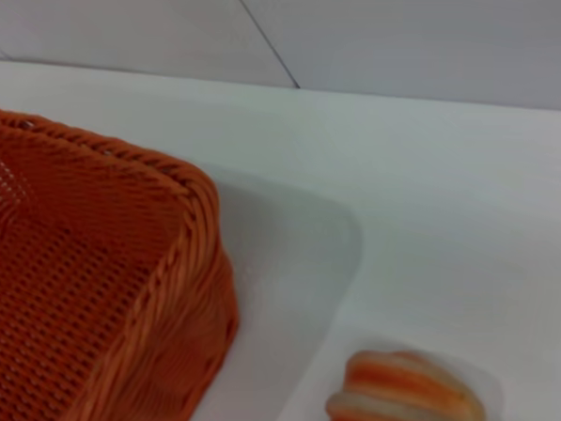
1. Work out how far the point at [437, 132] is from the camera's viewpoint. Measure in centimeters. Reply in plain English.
The estimated depth of the point at [437, 132] from the camera is 30.6 centimeters.
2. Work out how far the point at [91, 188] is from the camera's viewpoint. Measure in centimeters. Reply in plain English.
The estimated depth of the point at [91, 188] from the camera is 32.0 centimeters.
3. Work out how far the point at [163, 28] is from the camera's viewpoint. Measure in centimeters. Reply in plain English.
The estimated depth of the point at [163, 28] from the camera is 39.7 centimeters.
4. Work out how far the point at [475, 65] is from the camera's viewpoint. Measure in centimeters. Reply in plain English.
The estimated depth of the point at [475, 65] from the camera is 28.1 centimeters.
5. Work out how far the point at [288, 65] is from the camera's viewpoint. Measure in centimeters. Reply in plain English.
The estimated depth of the point at [288, 65] from the camera is 36.1 centimeters.
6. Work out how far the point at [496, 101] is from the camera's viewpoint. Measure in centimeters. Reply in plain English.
The estimated depth of the point at [496, 101] from the camera is 29.5 centimeters.
